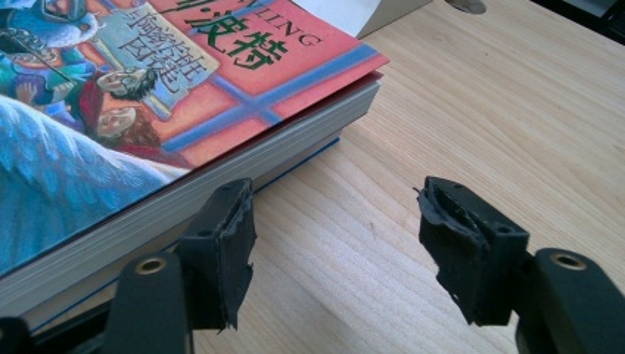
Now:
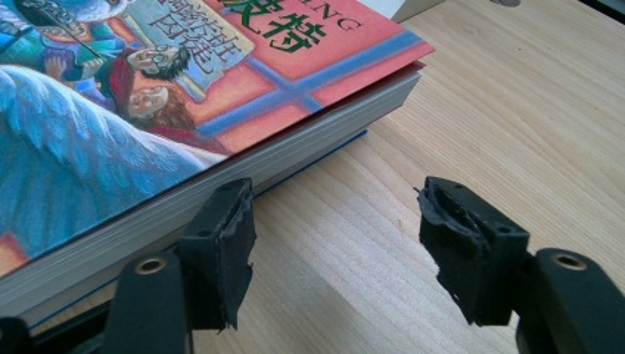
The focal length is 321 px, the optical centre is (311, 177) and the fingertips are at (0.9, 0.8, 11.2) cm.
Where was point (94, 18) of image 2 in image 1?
[65, 44]
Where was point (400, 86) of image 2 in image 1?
[358, 96]
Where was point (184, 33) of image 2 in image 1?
[153, 54]
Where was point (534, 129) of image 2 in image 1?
[501, 129]
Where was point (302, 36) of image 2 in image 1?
[265, 53]
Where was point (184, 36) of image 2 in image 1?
[152, 57]
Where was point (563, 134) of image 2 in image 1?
[529, 133]
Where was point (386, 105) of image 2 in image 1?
[349, 114]
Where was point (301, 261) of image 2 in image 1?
[276, 267]
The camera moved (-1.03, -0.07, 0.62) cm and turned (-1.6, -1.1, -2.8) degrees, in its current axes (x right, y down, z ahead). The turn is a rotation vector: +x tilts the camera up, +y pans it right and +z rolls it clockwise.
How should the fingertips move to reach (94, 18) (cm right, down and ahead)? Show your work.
In image 1: (65, 44)
Lens distortion: small
Corrected for the turn = (65, 44) rotated by (1.6, 1.1, 2.8) degrees = (79, 24)
Parallax in x = 79 - 94 = -15 px
Pixels from centre = 79 - 311 = -232 px
Depth = (focal length × move right - pixels from centre × move ahead) / parallax = (321 × (-1.03) - (-232) × 0.62) / (-15) = (-330.63 - (-143.84)) / (-15) = -186.79 / (-15) = 12.5 cm
Right of the camera = (x - centre x) × depth / focal length = (94 - 311) × 12.5 / 321 = -8.5 cm
Down from the camera = (y - centre y) × depth / focal length = (18 - 177) × 12.5 / 321 = -6.2 cm
From the fingertips = (right, down, depth) - fingertips = (-8.5, -6.2, 12.5) - (0.9, 0.8, 11.2) = (-9.4, -7.0, 1.3) cm
Between the fingers? no
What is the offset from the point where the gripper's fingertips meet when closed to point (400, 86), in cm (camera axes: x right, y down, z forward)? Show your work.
In image 1: (358, 96)
Lens distortion: small
Corrected for the turn = (358, 96) rotated by (1.6, 1.1, 2.8) degrees = (369, 89)
Parallax in x = 369 - 400 = -31 px
Pixels from centre = 369 - 311 = 58 px
Depth = (focal length × move right - pixels from centre × move ahead) / parallax = (321 × (-1.03) - 58 × 0.62) / (-31) = (-330.63 - 35.96) / (-31) = -366.59 / (-31) = 11.8 cm
Right of the camera = (x - centre x) × depth / focal length = (400 - 311) × 11.8 / 321 = 3.3 cm
Down from the camera = (y - centre y) × depth / focal length = (86 - 177) × 11.8 / 321 = -3.3 cm
From the fingertips = (right, down, depth) - fingertips = (3.3, -3.3, 11.8) - (0.9, 0.8, 11.2) = (2.4, -4.1, 0.6) cm
Between the fingers? no
